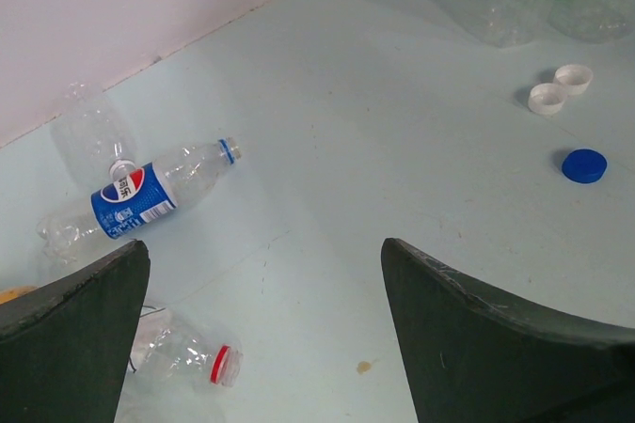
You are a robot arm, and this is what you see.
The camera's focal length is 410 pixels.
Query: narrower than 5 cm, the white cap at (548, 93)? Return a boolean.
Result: True
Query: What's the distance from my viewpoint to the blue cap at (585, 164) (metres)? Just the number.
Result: 0.350
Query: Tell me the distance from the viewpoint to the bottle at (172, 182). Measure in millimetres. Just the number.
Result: 431
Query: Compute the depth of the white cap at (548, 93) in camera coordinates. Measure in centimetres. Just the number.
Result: 40.1
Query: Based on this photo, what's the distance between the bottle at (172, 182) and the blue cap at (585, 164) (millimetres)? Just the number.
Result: 388
